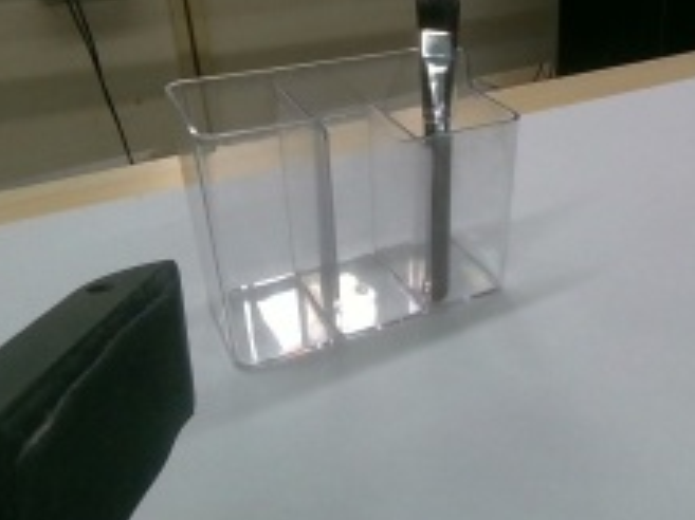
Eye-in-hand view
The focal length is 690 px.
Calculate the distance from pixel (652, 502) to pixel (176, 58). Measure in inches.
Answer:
Estimated: 55.7 in.
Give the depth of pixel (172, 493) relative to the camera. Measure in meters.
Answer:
The depth is 0.236 m.
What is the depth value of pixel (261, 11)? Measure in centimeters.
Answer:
The camera is 150.0 cm from pixel (261, 11).
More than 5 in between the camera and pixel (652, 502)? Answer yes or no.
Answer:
Yes.
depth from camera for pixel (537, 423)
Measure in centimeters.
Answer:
Around 24.6 cm.
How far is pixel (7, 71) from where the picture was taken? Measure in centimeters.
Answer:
133.4 cm from the camera.
